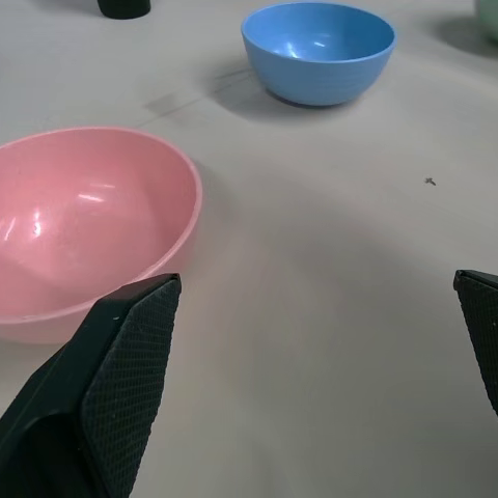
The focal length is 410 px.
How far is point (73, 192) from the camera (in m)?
0.256
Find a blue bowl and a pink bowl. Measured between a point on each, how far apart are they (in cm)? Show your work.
Blue bowl: at (333, 51), depth: about 39.0 cm
Pink bowl: at (65, 217), depth: about 25.2 cm
Gap across the image: about 25.1 cm
Depth gap = 39.0 - 25.2 = 13.8 cm
Distance = sqrt(gap across the image^2 + depth gap^2) = sqrt(25.1^2 + 13.8^2) = 28.6 cm
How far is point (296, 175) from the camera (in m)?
0.300
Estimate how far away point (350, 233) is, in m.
0.267
